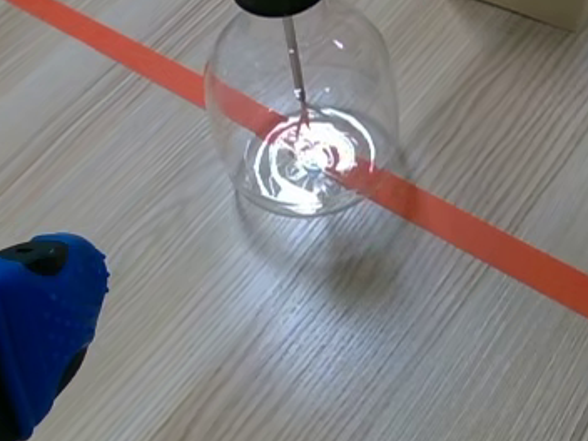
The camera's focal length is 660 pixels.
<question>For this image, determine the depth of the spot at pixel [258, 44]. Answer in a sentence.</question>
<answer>The z-distance from the camera to the spot at pixel [258, 44] is 27.9 cm.</answer>
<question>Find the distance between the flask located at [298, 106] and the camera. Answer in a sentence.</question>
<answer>The distance between the lens and the flask located at [298, 106] is 29.1 cm.</answer>
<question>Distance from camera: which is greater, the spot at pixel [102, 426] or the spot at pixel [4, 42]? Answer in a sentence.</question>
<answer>Given the spot at pixel [102, 426] and the spot at pixel [4, 42], the farther one from the lens is the spot at pixel [4, 42].</answer>
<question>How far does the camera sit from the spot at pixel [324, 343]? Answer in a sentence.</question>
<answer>Along the camera's viewing axis, the spot at pixel [324, 343] is 30.7 cm out.</answer>
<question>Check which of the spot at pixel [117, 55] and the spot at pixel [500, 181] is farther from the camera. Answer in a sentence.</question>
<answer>When the spot at pixel [117, 55] and the spot at pixel [500, 181] are compared by camera distance, the farther is the spot at pixel [117, 55].</answer>
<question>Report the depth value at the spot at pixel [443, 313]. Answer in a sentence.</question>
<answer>The depth of the spot at pixel [443, 313] is 30.5 cm.</answer>
